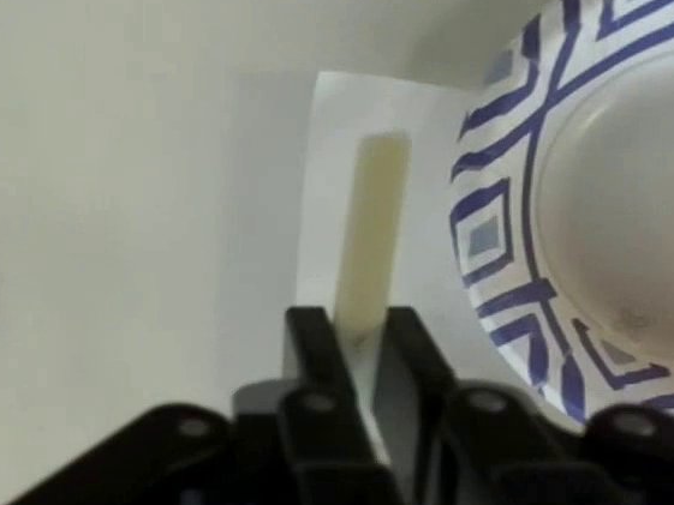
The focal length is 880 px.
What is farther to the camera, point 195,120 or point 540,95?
point 195,120

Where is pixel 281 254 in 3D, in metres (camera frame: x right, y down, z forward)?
(-0.021, 0.001, 0.324)

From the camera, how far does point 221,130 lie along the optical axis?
0.330 metres

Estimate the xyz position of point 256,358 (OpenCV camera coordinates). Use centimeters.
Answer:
(-3.0, 3.9, 32.2)

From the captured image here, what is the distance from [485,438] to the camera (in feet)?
0.403

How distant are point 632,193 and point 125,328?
0.182 meters

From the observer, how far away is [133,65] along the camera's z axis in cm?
33.7

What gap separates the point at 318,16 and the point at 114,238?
0.369 ft

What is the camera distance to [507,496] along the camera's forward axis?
0.346 feet

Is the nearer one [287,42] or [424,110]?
[424,110]

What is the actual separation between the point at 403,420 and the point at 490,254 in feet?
0.448

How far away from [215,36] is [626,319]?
0.574 ft

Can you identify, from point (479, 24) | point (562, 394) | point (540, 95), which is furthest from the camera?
point (479, 24)

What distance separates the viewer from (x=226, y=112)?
1.084 ft

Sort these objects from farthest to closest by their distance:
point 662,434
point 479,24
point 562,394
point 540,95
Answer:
point 479,24 > point 540,95 > point 562,394 > point 662,434

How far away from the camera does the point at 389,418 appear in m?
0.159

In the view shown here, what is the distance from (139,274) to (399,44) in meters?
0.126

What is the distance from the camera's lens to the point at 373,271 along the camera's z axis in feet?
0.553

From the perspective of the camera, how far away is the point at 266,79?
329mm

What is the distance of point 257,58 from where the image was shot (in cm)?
33.0

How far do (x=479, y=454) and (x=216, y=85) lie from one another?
23.9cm

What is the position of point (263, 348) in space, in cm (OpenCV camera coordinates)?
(-2.7, 3.5, 32.1)

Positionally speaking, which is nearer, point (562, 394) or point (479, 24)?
point (562, 394)
